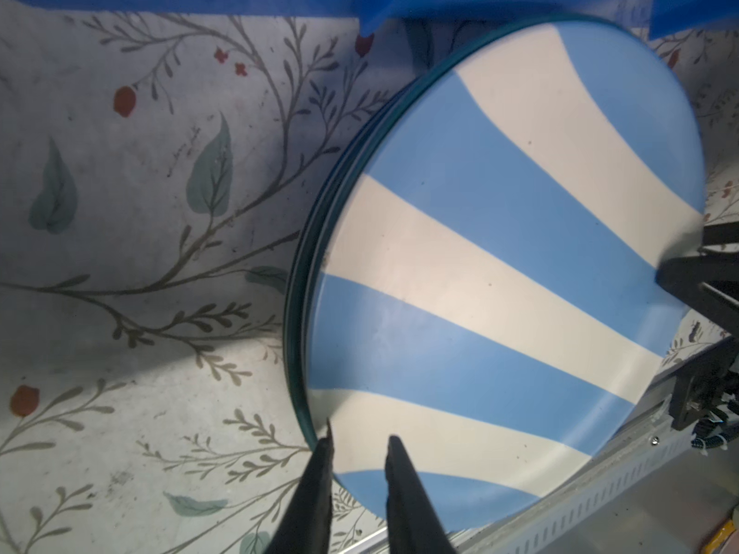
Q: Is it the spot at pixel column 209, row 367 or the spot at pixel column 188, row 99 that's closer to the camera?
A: The spot at pixel column 188, row 99
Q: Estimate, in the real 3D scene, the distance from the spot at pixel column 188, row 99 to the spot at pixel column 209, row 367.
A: 0.093 m
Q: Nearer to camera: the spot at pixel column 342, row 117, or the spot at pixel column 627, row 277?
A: The spot at pixel column 342, row 117
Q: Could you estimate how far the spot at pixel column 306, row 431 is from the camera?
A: 0.109 m
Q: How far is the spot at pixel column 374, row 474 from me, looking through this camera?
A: 0.124 m
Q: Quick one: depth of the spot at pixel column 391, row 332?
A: 0.112 m
